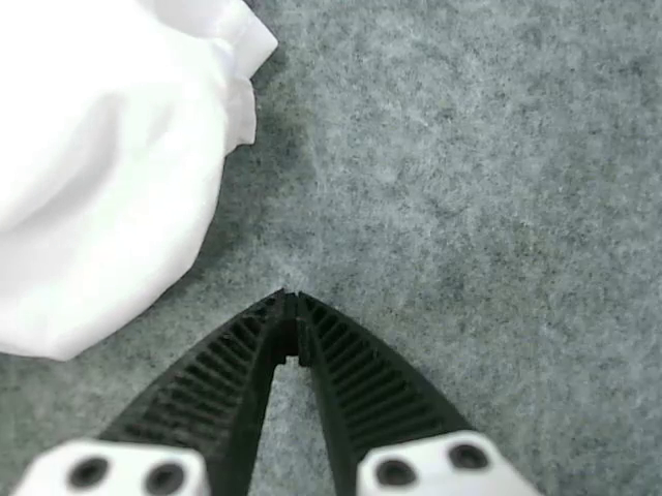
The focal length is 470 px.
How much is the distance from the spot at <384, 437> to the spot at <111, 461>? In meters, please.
Going straight from the spot at <384, 437> to the spot at <111, 461> covers 0.04 meters.
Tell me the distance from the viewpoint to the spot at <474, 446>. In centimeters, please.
In this image, the depth of the spot at <474, 446> is roughly 8 centimeters.
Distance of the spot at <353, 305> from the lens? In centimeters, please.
From the viewpoint of this photo, the spot at <353, 305> is 14 centimeters away.
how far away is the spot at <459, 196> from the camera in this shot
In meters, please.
In camera coordinates, the spot at <459, 196> has a depth of 0.14 meters.
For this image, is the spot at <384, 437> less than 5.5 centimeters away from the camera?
No
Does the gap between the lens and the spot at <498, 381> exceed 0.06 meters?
Yes
